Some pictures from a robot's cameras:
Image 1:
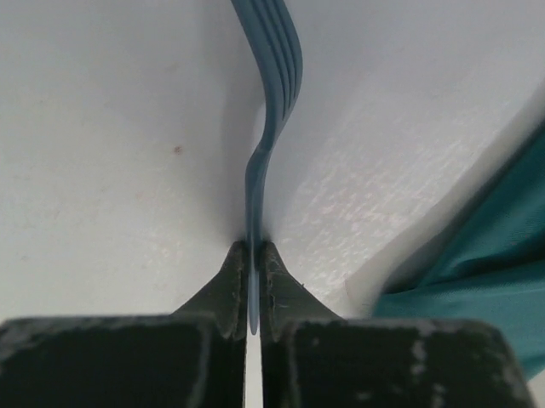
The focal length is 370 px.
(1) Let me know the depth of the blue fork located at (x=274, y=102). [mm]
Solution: Approx. 99 mm
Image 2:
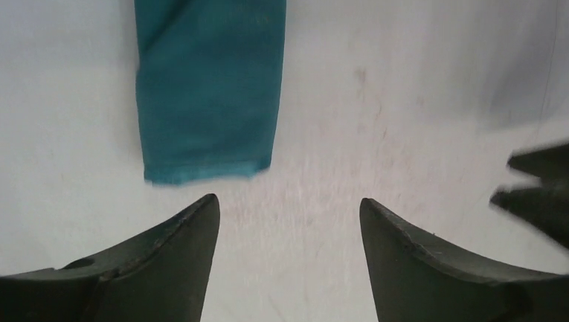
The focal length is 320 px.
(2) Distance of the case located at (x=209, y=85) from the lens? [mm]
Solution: Approx. 202 mm
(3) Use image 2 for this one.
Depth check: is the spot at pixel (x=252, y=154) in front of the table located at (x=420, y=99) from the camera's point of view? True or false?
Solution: True
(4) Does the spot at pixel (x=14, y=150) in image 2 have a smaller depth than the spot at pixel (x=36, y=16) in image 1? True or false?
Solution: False
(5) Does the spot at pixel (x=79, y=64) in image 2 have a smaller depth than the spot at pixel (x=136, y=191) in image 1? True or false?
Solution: False
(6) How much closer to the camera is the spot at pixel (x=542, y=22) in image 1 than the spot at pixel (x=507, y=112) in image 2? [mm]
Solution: 184 mm
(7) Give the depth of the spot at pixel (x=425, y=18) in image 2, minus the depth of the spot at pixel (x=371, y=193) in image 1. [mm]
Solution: 104 mm
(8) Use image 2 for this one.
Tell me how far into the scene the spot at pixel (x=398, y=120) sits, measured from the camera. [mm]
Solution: Approx. 256 mm
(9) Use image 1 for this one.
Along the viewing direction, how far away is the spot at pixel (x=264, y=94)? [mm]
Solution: Approx. 100 mm
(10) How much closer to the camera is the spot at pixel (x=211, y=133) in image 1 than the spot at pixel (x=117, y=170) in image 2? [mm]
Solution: 120 mm
